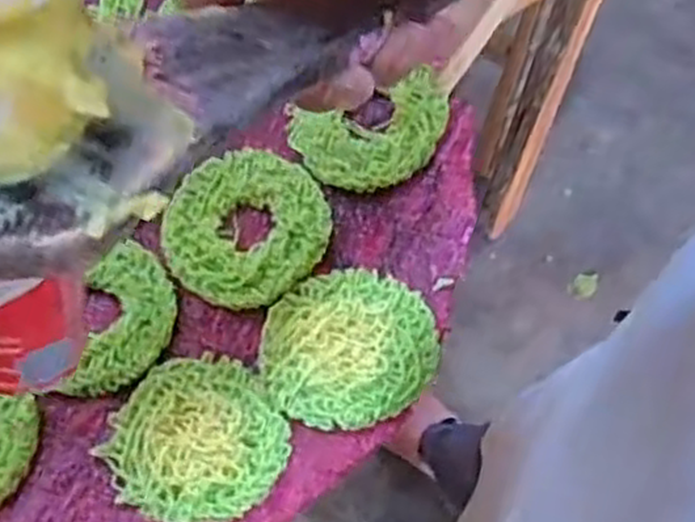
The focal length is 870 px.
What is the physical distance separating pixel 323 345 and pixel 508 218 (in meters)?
1.05

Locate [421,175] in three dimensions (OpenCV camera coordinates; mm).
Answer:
(37, -42, 440)

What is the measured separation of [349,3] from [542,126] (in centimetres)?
113.6

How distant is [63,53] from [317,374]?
0.808 feet

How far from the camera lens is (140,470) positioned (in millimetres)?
371

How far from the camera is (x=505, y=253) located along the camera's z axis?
1404 mm

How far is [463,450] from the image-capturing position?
1.21 metres

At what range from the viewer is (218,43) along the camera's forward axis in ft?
0.74

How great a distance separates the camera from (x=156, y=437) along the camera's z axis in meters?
0.38

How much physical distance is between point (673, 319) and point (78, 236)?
0.21 metres

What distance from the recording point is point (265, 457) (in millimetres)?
376

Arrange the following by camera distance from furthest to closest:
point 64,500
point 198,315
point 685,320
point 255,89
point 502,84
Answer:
point 502,84 > point 198,315 > point 64,500 > point 685,320 > point 255,89

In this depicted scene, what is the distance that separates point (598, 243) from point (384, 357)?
3.604 feet

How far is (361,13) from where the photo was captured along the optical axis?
26.1cm

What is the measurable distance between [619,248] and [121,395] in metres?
1.16

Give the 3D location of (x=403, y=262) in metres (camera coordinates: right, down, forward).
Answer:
(0.027, 0.002, 0.425)

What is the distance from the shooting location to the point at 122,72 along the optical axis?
0.686 ft

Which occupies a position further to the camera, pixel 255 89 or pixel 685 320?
pixel 685 320

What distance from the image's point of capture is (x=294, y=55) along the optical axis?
23.0 cm

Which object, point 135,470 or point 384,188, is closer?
point 135,470

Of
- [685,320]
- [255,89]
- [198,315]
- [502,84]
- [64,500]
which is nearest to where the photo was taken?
[255,89]

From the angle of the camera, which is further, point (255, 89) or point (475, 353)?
point (475, 353)

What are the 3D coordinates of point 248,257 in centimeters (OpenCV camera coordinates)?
(-4.8, -0.1, 41.9)
